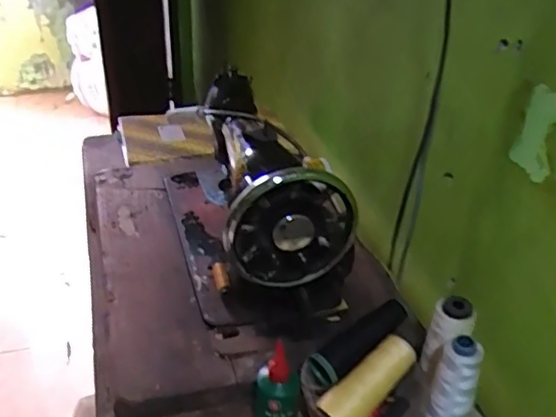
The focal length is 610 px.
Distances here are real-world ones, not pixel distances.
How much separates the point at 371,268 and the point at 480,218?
0.210 metres

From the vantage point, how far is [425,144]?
0.712 metres

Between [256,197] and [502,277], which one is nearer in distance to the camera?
[256,197]

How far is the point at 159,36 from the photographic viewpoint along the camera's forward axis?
7.293ft

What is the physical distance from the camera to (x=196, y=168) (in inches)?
40.08

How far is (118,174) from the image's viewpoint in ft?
3.269

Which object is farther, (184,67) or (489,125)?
(184,67)

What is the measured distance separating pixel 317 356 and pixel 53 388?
1.216 m

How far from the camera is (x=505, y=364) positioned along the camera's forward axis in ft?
2.386

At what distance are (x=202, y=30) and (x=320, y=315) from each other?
5.313ft

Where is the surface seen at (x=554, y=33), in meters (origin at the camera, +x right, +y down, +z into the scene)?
(0.245, -0.155, 0.552)

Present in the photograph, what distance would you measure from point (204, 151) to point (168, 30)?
135.7 centimetres

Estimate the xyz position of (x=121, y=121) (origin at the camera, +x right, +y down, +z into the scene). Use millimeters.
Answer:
(-298, -166, 1163)

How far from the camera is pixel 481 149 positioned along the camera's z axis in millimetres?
674

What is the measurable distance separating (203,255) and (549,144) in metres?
0.447

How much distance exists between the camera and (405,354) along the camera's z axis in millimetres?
616

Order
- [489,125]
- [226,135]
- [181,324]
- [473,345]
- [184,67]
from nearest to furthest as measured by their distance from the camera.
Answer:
1. [473,345]
2. [489,125]
3. [181,324]
4. [226,135]
5. [184,67]

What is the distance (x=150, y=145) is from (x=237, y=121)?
359mm

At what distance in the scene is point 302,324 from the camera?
2.371ft

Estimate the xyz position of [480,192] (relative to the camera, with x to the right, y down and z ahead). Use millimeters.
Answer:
(222, -17, 684)

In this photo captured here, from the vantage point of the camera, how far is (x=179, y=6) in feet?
7.629

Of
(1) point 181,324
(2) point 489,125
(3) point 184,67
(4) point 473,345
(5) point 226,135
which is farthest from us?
(3) point 184,67

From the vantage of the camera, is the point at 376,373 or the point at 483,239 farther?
the point at 483,239
